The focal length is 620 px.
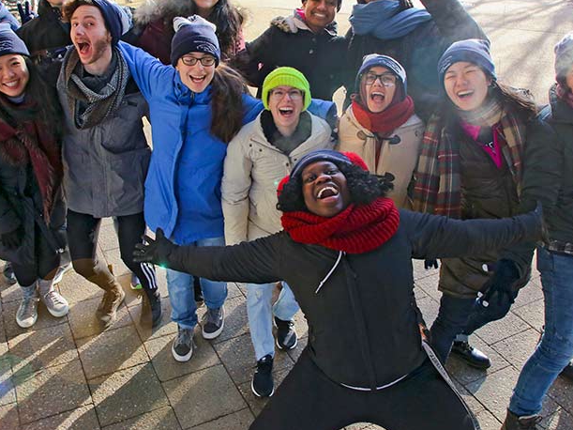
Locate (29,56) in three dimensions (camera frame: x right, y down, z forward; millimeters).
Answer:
(-1462, -898, 3473)

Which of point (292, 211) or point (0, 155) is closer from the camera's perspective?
point (292, 211)

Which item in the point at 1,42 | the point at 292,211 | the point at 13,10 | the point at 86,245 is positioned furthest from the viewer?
the point at 13,10

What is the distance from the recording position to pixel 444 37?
392 cm

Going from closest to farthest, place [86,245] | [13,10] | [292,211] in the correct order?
[292,211] < [86,245] < [13,10]

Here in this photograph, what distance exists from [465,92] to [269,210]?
3.85ft

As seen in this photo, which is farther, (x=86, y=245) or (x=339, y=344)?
(x=86, y=245)

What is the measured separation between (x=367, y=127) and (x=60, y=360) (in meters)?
2.30

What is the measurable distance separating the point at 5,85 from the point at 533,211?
276cm

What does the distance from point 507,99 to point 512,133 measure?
17 cm

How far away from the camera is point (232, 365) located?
12.5ft

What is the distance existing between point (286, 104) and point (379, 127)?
0.50 metres

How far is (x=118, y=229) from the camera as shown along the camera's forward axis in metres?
3.85

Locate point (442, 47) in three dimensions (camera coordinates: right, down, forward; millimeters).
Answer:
(974, -1049, 3879)

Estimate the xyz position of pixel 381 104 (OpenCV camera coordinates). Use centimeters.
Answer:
(49, -57, 319)

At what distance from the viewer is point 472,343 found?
4.05 metres

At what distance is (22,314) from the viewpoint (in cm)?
407

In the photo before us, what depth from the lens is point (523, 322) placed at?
167 inches

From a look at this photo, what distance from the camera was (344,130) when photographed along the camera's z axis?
132 inches

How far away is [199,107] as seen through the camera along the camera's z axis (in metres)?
3.28

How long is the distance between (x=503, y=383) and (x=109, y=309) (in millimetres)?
2509

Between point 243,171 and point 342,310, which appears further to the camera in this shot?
point 243,171

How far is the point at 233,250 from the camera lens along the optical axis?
2.88 m
